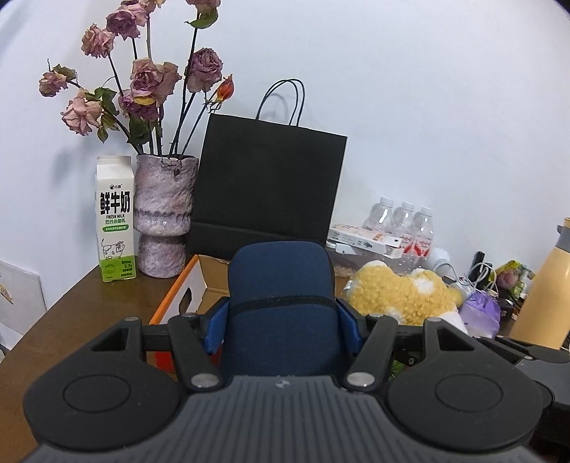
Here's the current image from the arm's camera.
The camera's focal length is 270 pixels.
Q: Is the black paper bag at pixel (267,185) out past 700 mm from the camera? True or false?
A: False
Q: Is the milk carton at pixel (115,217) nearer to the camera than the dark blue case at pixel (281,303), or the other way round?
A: The dark blue case
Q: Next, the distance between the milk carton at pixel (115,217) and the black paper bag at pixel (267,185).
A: 287 mm
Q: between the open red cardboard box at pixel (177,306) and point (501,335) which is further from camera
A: Point (501,335)
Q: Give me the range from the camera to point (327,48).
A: 491 mm
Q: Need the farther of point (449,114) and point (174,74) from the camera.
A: Point (449,114)
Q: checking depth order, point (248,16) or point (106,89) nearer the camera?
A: Point (106,89)
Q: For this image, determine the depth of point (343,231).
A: 517 mm
